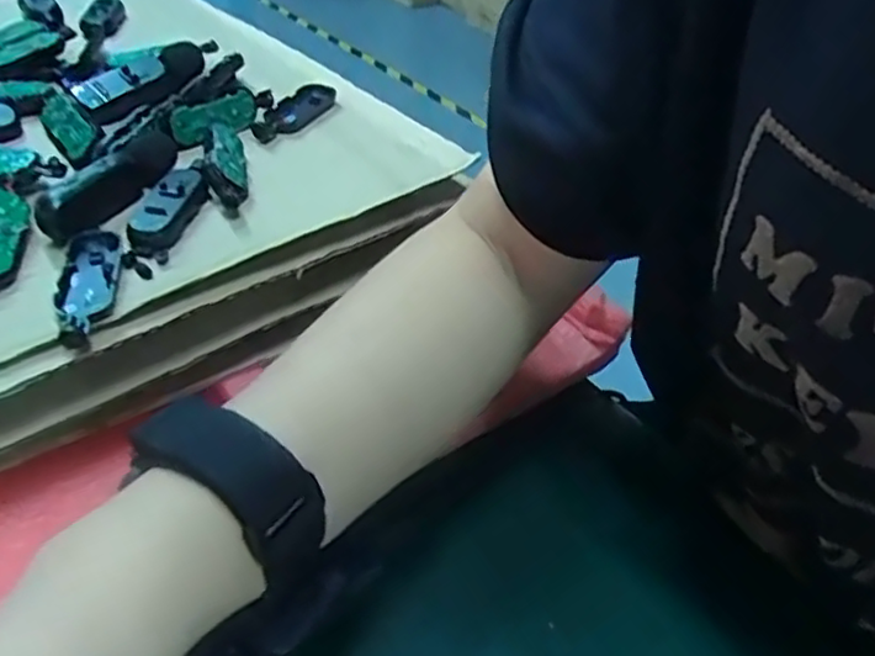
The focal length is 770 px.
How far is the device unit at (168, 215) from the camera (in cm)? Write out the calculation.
Edges: (196, 167), (137, 255)
True size ≈ 4.2 cm
Size in pixels = √((196 - 137)² + (255 - 167)²) = 106 px
Distance = focal length × true size / size in pixels = 770 × 4.2 / 106 = 30.5 cm
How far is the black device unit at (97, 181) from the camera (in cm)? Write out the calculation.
Edges: (39, 228), (175, 143)
True size ≈ 6.5 cm
Size in pixels = √((175 - 39)² + (228 - 143)²) = 160 px
Distance = focal length × true size / size in pixels = 770 × 6.5 / 160 = 31.3 cm
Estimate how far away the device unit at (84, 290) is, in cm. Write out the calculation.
Edges: (101, 230), (71, 349)
True size ≈ 4.4 cm
Size in pixels = √((101 - 71)² + (349 - 230)²) = 123 px
Distance = focal length × true size / size in pixels = 770 × 4.4 / 123 = 27.5 cm
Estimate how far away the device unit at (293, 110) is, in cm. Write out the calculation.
Edges: (256, 138), (332, 88)
True size ≈ 4.5 cm
Size in pixels = √((332 - 256)² + (138 - 88)²) = 91 px
Distance = focal length × true size / size in pixels = 770 × 4.5 / 91 = 38.1 cm
